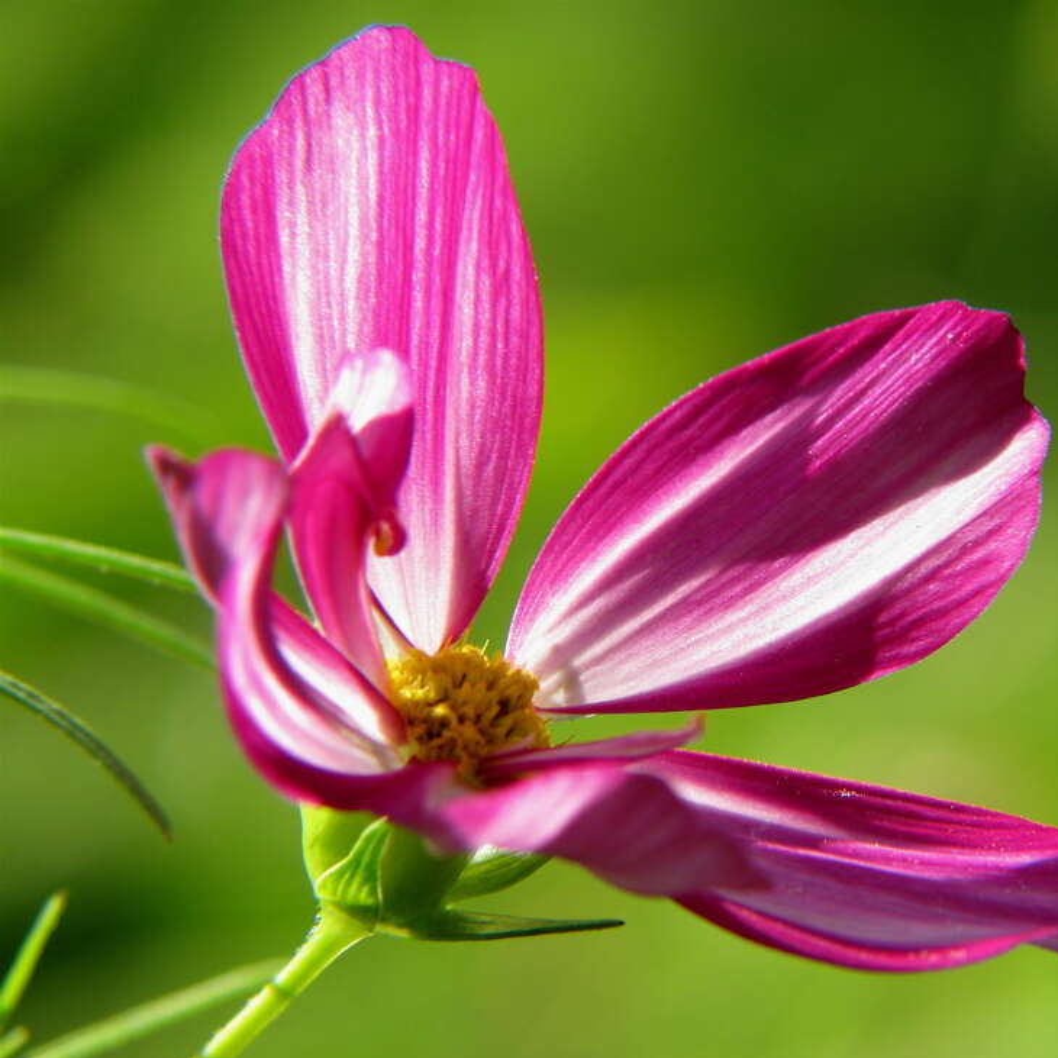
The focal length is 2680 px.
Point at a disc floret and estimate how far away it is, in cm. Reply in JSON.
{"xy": [465, 707], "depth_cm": 17.1}
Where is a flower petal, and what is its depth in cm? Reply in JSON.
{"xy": [399, 281], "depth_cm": 17.3}
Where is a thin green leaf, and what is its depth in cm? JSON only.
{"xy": [490, 926], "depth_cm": 15.7}
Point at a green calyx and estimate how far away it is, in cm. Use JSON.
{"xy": [416, 880], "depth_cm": 15.4}
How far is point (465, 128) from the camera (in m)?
0.173
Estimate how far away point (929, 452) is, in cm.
17.6
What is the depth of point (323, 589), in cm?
16.1
